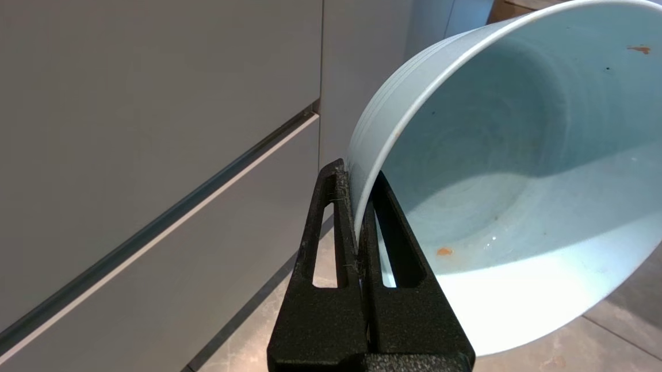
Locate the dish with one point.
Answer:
[525, 169]

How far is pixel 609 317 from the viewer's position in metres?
0.825

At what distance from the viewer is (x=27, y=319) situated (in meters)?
0.327

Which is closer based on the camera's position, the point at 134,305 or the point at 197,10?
the point at 197,10

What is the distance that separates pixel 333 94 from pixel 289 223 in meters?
0.243

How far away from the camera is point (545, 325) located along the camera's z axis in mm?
190

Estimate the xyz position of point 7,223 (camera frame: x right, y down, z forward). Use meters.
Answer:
(-0.243, 0.028, 0.265)

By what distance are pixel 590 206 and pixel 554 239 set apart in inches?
0.98

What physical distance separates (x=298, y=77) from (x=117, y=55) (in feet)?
0.812

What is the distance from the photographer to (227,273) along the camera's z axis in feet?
1.873

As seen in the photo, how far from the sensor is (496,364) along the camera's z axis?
0.736m

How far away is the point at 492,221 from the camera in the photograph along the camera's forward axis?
0.730 ft

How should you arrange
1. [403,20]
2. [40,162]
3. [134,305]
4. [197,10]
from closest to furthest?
[40,162] → [197,10] → [134,305] → [403,20]

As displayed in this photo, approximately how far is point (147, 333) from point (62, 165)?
0.280 meters

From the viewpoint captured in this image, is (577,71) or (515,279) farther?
(515,279)

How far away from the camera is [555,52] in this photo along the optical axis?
0.165m

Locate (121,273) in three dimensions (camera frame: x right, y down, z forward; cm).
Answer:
(-22.4, 9.3, 38.1)

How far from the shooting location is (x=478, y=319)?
0.196 metres
